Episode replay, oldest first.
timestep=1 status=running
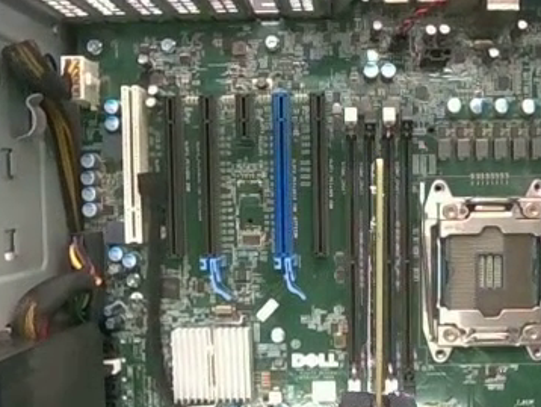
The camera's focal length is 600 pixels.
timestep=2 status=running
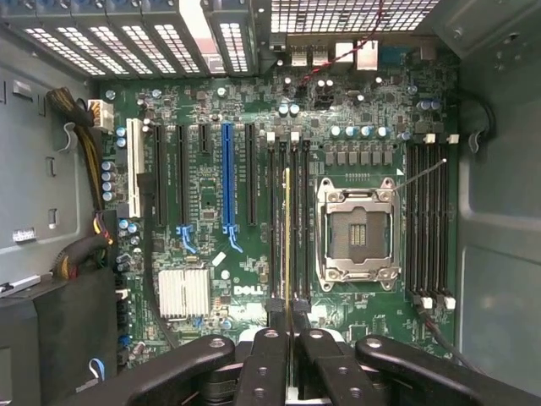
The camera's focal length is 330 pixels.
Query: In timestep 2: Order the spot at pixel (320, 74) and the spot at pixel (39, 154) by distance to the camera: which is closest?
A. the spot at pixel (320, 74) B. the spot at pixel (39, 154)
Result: B
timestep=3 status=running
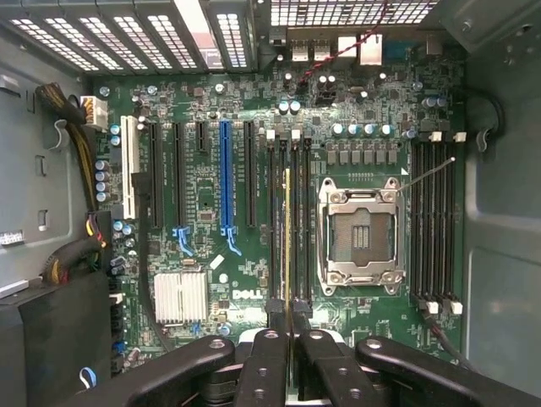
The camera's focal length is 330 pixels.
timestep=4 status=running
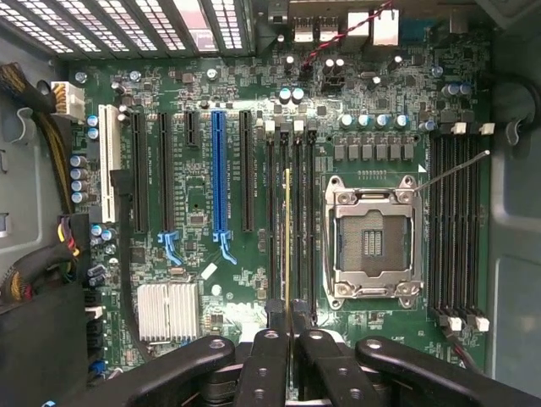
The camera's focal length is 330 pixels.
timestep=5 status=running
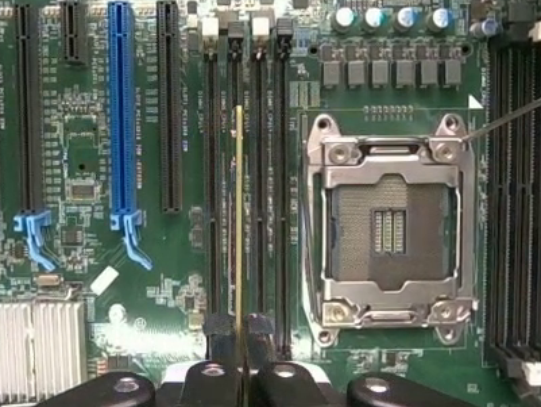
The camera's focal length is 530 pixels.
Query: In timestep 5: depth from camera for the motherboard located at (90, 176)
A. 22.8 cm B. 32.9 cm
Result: A
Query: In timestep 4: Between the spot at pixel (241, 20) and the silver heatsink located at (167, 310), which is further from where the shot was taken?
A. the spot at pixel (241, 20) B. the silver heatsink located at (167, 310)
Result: B
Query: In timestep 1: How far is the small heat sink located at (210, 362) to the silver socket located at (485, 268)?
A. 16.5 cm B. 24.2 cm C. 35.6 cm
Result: A
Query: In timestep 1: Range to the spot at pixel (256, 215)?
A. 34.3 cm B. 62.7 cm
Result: A
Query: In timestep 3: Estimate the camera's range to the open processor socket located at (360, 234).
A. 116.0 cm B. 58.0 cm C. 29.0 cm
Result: C
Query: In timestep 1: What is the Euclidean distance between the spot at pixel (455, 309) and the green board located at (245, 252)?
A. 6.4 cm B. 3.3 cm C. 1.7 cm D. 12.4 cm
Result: D
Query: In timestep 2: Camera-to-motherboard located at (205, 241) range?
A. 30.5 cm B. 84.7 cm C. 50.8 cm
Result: A
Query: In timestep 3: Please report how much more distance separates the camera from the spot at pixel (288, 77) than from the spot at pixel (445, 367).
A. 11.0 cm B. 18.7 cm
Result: B
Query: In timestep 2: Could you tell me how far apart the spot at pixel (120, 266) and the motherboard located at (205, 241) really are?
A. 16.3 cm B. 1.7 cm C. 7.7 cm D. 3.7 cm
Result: C
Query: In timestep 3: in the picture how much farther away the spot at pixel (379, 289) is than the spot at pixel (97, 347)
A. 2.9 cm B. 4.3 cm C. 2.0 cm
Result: B
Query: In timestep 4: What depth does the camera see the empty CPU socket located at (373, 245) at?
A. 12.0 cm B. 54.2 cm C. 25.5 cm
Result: C
